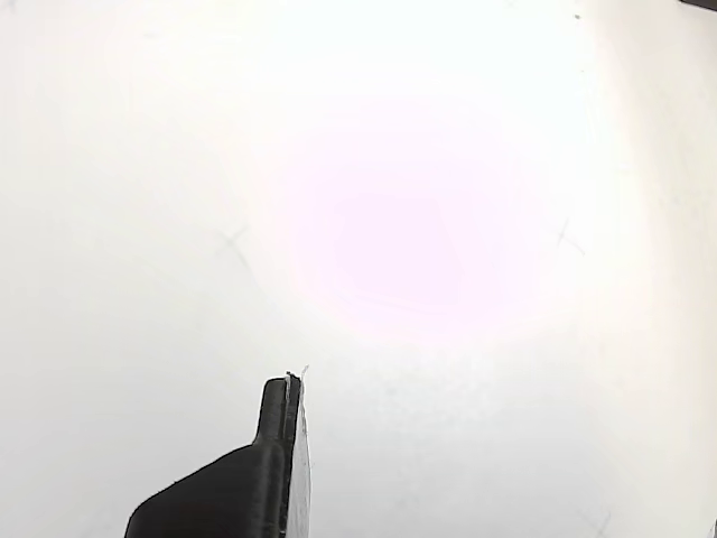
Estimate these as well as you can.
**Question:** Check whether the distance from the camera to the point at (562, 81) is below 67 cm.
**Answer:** Yes

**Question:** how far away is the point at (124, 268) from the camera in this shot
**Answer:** 22.9 cm

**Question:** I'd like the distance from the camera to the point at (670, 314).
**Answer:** 24.7 cm

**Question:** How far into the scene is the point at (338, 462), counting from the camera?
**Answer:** 21.6 cm

